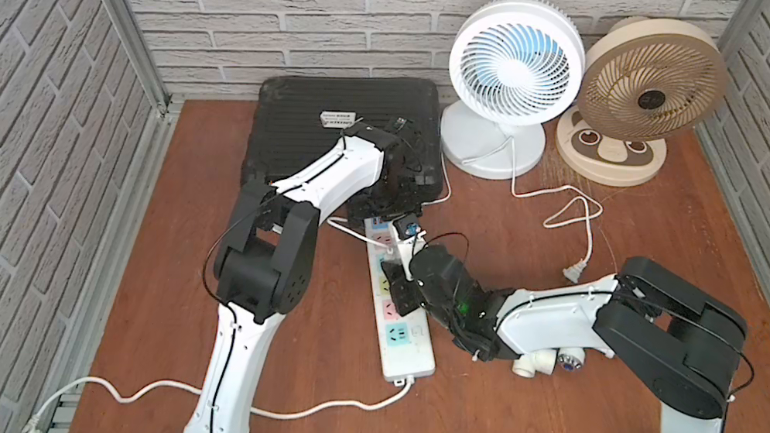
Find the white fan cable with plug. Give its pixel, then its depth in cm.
(575, 275), 94.3 cm
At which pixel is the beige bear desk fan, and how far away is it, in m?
(647, 83), 0.920 m
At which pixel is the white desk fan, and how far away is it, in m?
(514, 76), 0.938 m
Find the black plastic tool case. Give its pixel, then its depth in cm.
(294, 118), 108.8 cm
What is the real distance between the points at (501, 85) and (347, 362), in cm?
51.3
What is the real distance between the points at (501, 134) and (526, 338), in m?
0.540
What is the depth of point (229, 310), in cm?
60.4
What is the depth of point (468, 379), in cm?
86.2
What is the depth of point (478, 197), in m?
1.077
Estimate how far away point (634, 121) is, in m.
0.983
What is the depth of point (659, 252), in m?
1.001
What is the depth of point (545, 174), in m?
1.105
